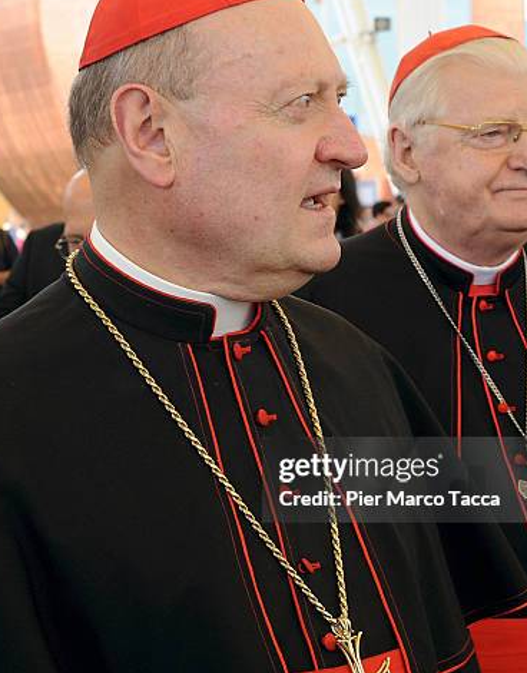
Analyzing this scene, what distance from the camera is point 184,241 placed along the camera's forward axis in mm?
1756

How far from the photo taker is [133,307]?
180 centimetres

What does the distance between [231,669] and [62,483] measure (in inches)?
12.9

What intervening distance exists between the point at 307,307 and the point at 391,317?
2.22 feet

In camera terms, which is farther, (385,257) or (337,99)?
(385,257)

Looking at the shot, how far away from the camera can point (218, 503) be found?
1.73 metres

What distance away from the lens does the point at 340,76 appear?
1.77m

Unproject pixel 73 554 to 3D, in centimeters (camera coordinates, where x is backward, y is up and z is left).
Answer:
(-161, -28, 24)

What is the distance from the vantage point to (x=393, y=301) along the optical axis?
277 centimetres

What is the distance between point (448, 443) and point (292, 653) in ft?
2.04

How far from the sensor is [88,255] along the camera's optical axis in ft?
6.11

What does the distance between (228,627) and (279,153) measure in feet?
2.07

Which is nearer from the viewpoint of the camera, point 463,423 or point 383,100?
point 463,423

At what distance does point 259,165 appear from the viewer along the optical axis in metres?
1.69

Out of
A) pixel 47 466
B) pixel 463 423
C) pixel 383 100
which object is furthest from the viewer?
pixel 383 100

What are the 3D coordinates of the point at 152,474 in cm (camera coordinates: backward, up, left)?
(-170, -19, 15)

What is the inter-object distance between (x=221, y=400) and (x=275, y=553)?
234 millimetres

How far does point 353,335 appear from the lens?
209 cm

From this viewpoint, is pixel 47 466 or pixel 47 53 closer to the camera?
pixel 47 466

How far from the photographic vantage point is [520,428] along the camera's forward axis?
2561mm

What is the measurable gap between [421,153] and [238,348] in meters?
1.05

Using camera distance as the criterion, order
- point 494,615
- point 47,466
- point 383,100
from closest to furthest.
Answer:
point 47,466, point 494,615, point 383,100

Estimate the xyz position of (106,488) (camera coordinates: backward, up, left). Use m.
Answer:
(-1.66, -0.20, 0.21)
